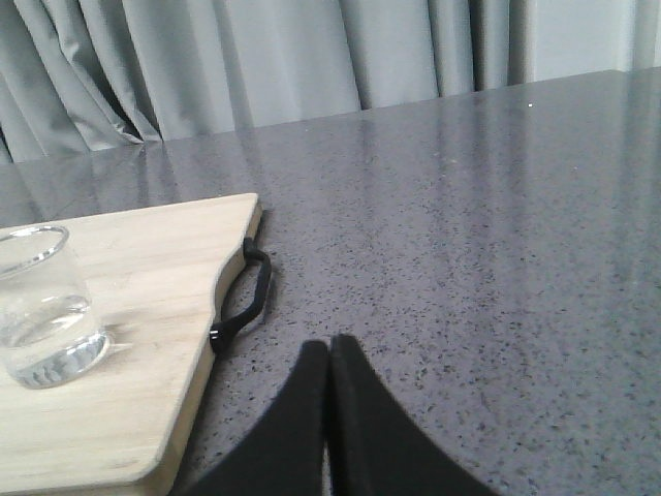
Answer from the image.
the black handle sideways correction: left: 56mm
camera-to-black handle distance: 260mm
